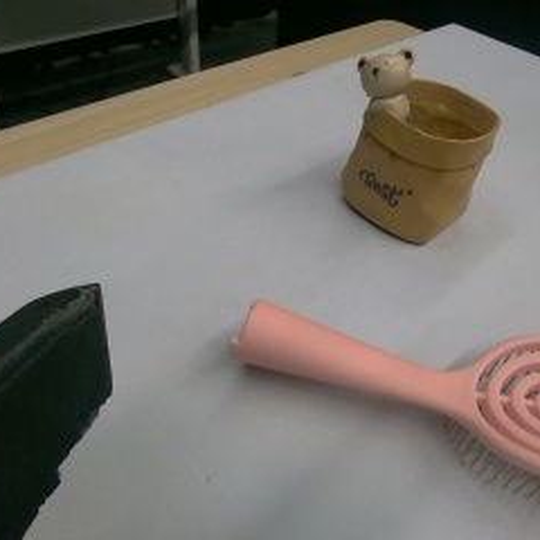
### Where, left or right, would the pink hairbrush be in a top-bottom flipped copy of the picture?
Right

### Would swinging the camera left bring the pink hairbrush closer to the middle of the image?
No

